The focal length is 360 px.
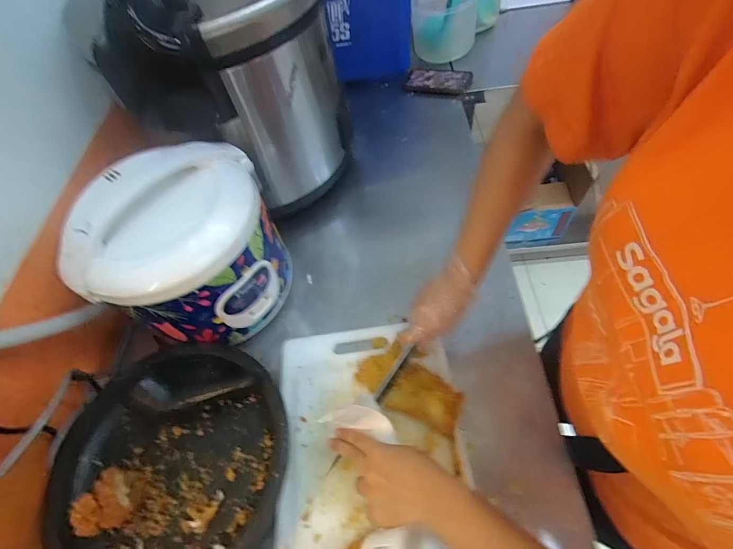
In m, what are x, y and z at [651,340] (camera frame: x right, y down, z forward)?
(0.174, 0.041, 0.220)

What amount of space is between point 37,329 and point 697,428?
618 mm

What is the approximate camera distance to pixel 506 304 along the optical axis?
1.835ft

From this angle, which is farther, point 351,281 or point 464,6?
point 464,6

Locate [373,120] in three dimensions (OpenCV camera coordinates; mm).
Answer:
(17, -357, 834)

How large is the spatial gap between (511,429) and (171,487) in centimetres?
43.9

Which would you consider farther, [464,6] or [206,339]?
[464,6]

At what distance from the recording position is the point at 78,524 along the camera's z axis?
1.314 ft

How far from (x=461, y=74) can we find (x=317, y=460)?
0.880 metres

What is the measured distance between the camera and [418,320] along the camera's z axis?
1.552ft

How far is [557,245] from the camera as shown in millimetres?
1397

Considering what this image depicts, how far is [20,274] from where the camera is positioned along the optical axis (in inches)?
18.13

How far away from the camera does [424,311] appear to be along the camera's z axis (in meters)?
0.473

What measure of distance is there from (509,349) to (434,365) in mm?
113

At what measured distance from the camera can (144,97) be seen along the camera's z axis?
0.454 meters

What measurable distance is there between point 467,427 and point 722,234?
14.70 inches

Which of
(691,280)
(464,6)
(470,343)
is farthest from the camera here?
(464,6)

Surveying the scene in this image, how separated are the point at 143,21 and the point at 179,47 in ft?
0.128

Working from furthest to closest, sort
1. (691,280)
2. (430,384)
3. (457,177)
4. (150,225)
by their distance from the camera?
(457,177), (430,384), (150,225), (691,280)

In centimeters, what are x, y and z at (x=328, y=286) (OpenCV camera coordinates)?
(-6.6, 2.1, 62.4)

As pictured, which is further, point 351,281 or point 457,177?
point 457,177

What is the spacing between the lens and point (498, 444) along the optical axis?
0.466m

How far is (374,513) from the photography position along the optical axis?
0.369 meters
